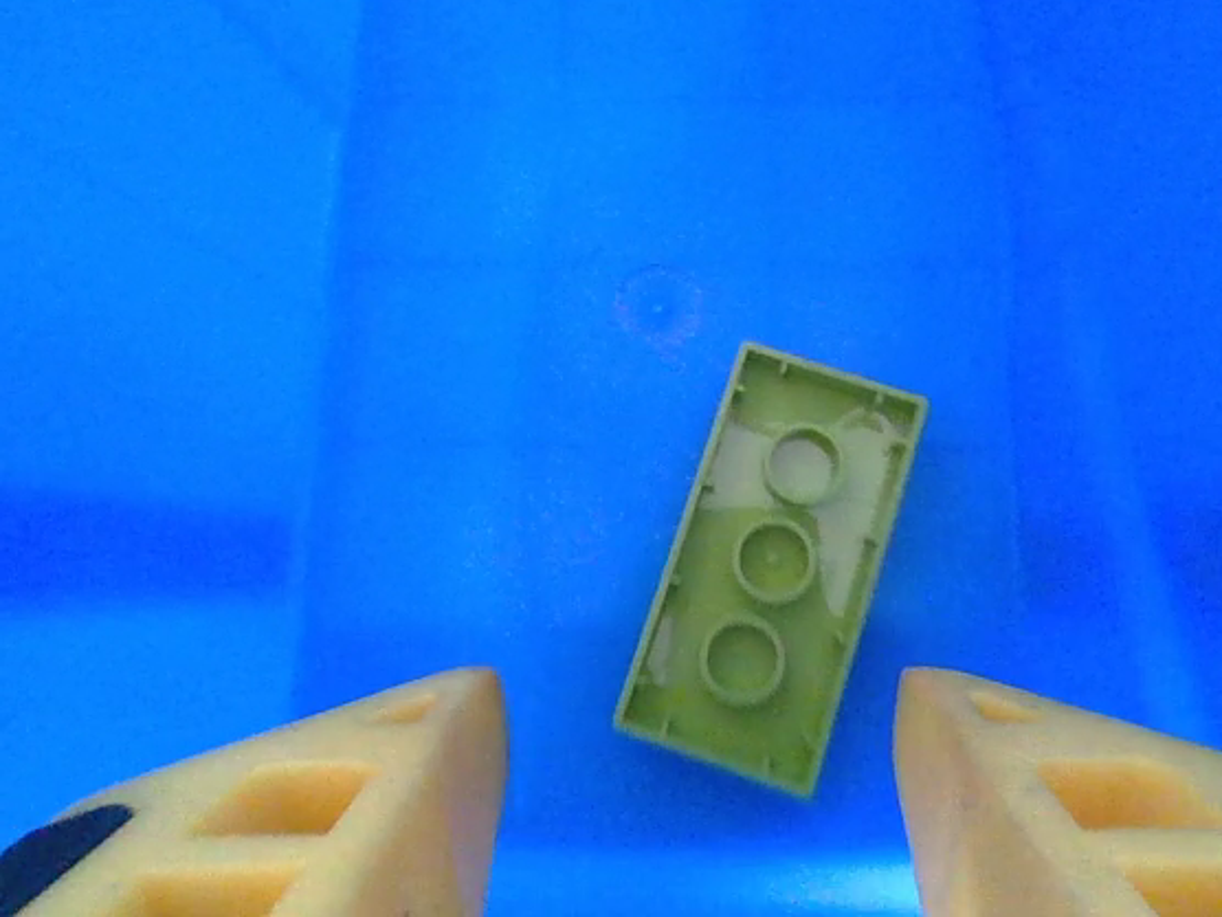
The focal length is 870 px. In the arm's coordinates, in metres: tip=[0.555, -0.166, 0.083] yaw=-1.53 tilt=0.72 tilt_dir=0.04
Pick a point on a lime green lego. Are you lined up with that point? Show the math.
Lime green lego: pixel (750, 641)
Spot straight below the gripper: (698, 691)
Offset right in the picture ≈ 0.008 m
Offset up in the picture ≈ 0.007 m
Picture right, in the arm's axes = (cos(yaw), sin(yaw)) = (cos(-1.53), sin(-1.53)) = (0.041, -0.999)
Picture up, in the arm's axes = (-sin(yaw), cos(yaw)) = (0.999, 0.041)
Move = offset right × picture right + offset up × picture up = 0.008 × (0.041, -0.999) + 0.007 × (0.999, 0.041) = (0.007, -0.008) m
Target = tip + move = (0.555, -0.166) + (0.007, -0.008) = (0.562, -0.174) m
Length of the move = √(0.007² + (-0.008)²) = 0.011 m
Lined up (within 0.02 m)? 0.011 < 0.02, so yes
